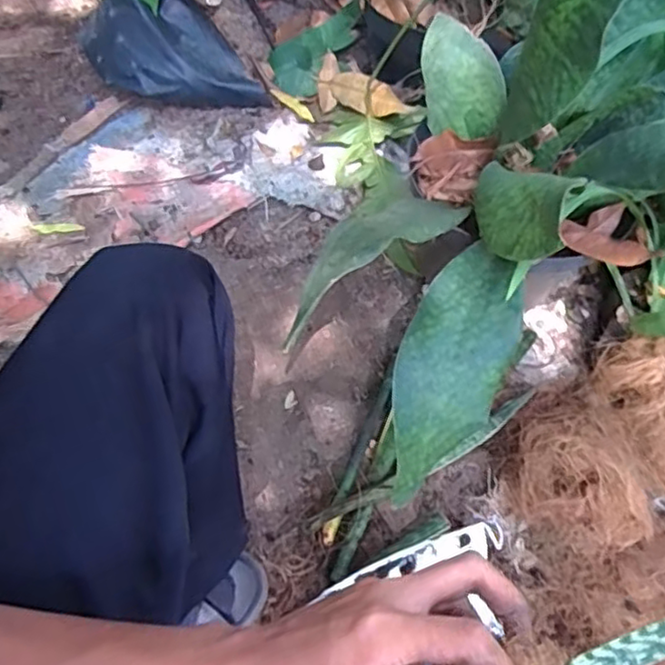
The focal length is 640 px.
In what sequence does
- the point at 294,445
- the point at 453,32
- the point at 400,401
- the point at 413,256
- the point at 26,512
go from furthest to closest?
the point at 413,256 → the point at 294,445 → the point at 453,32 → the point at 400,401 → the point at 26,512

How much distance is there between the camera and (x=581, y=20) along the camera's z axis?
47.5cm

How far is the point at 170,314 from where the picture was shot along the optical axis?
420 millimetres

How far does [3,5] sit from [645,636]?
1.352 meters

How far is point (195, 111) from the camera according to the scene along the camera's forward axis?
101.0cm

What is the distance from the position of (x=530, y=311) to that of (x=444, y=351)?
312 millimetres

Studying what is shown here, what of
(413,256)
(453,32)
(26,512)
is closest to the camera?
(26,512)

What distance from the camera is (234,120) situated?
1.010 meters

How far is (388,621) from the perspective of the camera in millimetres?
314

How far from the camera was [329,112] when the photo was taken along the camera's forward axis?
1.012 metres

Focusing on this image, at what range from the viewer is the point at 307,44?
3.358 feet

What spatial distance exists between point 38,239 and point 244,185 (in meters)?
0.298

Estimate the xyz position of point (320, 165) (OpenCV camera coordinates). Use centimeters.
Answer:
(-1.9, -26.0, 97.0)

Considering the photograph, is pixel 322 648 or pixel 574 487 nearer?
pixel 322 648

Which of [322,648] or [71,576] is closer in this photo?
[322,648]

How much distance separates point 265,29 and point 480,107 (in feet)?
1.683

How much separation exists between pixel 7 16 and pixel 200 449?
106.1cm

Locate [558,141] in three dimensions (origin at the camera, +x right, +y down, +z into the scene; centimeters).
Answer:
(24.6, -21.0, 67.9)

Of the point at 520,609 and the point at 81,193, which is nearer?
the point at 520,609

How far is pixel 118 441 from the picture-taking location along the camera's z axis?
414 millimetres

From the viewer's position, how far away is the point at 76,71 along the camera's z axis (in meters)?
1.054

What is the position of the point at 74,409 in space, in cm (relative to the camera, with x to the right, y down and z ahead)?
(-16.1, 4.6, 41.1)

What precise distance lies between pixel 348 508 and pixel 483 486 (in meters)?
0.155
